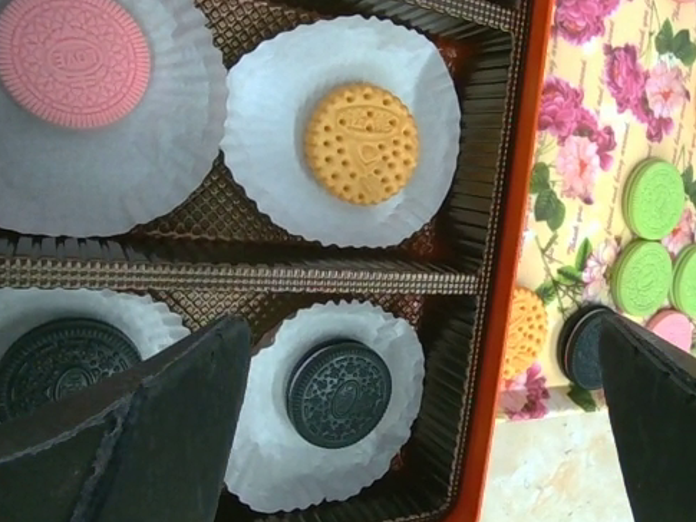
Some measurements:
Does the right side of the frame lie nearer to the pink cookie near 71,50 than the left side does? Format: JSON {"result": "no"}
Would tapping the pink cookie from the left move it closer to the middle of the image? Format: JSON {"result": "yes"}
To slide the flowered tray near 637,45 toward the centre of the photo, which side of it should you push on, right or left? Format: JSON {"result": "right"}
